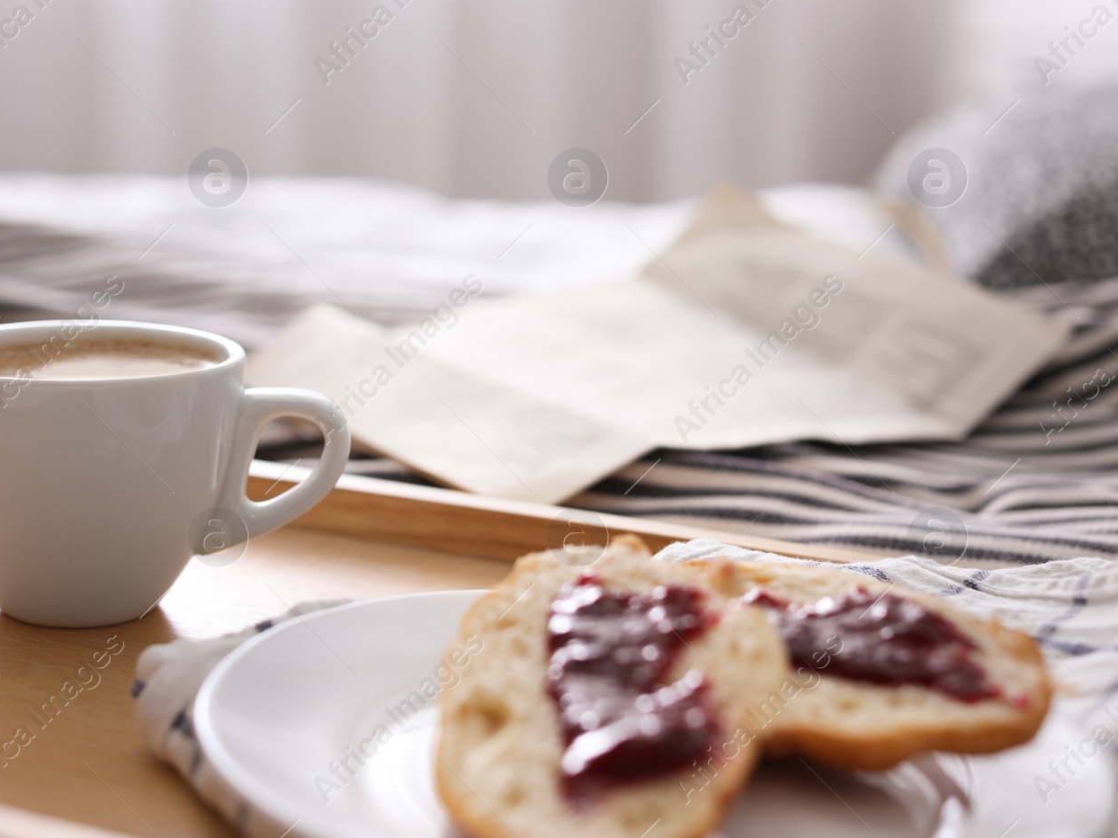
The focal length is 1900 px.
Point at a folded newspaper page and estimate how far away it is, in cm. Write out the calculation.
Pixel: (669, 360)
Edge pixels: (254, 382), (1060, 325)
Apparent size = √((1060 − 254)² + (382 − 325)²) = 808 px
True size ≈ 32.2 cm
Distance from the camera = focal length × true size ÷ apparent size = 1900 × 32.2 ÷ 808 = 75.7 cm
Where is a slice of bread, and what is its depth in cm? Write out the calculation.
Pixel: (899, 706)
Edge pixels: (733, 591), (1046, 712)
Apparent size = √((1046 − 733)² + (712 − 591)²) = 336 px
True size ≈ 7.0 cm
Distance from the camera = focal length × true size ÷ apparent size = 1900 × 7.0 ÷ 336 = 39.6 cm
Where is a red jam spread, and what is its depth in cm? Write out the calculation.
Pixel: (880, 643)
Edge pixels: (748, 600), (996, 689)
Apparent size = √((996 − 748)² + (689 − 600)²) = 263 px
True size ≈ 5.7 cm
Distance from the camera = focal length × true size ÷ apparent size = 1900 × 5.7 ÷ 263 = 41.2 cm
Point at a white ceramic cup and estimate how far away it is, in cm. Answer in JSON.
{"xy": [100, 468], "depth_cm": 46.7}
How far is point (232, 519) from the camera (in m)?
0.50
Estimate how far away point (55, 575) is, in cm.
47.7
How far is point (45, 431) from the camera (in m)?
0.46
